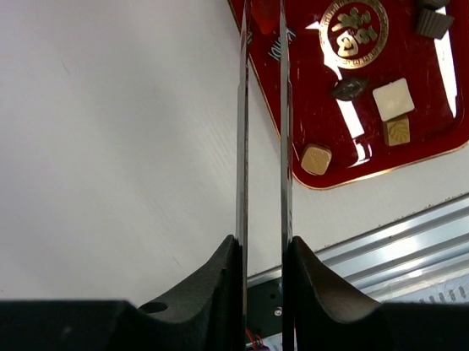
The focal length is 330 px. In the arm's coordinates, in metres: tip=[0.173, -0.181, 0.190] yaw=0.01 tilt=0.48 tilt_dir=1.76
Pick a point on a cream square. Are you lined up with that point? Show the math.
Cream square: at (394, 98)
Spot straight below the gripper: (282, 149)
Error right in the picture ≈ 0.091 m
Error up in the picture ≈ 0.050 m
Picture right, in the arm's axes = (cos(yaw), sin(yaw)) = (cos(0.01), sin(0.01)) = (1.000, 0.010)
Picture up, in the arm's axes = (-sin(yaw), cos(yaw)) = (-0.010, 1.000)
Move = error right × picture right + error up × picture up = 0.091 × (1.000, 0.010) + 0.050 × (-0.010, 1.000) = (0.090, 0.051) m
New position = tip + move = (0.173, -0.181) + (0.090, 0.051) = (0.263, -0.130) m
Length of the move = √(0.090² + 0.051²) = 0.103 m
Lined up (within 0.02 m)? 0.103 ≥ 0.02, so no
